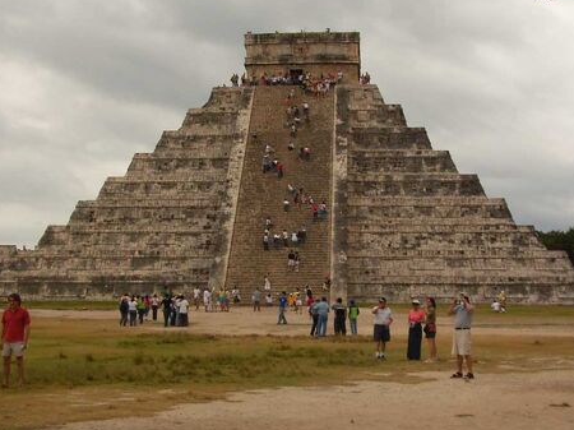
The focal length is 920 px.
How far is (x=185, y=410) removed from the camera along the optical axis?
10261mm

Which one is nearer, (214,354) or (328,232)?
(214,354)

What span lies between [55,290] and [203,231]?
20.9ft

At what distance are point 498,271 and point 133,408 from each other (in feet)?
89.6

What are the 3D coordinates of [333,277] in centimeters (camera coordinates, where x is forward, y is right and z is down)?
(3432, 173, 232)

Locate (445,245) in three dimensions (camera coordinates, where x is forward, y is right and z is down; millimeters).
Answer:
(36714, 6308, 1216)

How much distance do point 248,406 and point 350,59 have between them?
41.2 m

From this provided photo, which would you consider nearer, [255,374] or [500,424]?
[500,424]

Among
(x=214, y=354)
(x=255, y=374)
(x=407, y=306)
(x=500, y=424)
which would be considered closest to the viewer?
(x=500, y=424)

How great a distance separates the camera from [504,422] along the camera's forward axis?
9.47m

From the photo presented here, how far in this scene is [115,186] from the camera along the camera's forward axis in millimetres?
41250

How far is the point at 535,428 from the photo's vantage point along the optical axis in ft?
29.9

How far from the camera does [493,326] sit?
26759 millimetres

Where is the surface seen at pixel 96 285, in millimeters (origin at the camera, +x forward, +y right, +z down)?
(36469, -7536, 2773)

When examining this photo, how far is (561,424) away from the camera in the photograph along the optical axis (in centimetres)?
936

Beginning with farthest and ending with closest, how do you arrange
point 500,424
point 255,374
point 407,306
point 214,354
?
point 407,306, point 214,354, point 255,374, point 500,424

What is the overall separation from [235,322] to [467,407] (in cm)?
1719

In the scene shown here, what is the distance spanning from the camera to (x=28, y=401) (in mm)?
10909

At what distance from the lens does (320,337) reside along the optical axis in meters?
22.3

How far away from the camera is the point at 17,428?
8927 mm

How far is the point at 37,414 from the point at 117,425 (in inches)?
49.1

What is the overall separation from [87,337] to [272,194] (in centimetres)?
1790

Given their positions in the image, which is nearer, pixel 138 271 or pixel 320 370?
pixel 320 370
